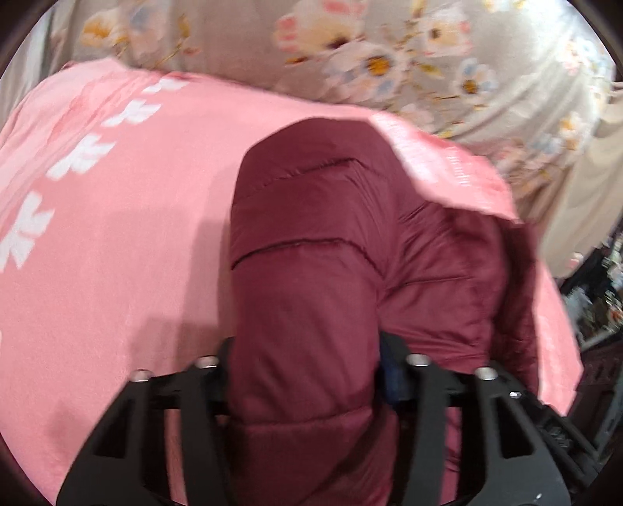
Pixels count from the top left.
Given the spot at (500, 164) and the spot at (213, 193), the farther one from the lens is the spot at (500, 164).
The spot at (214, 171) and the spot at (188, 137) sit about 10 cm from each other.
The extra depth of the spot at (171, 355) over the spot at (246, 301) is 5 cm.
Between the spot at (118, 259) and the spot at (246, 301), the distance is 16 cm.
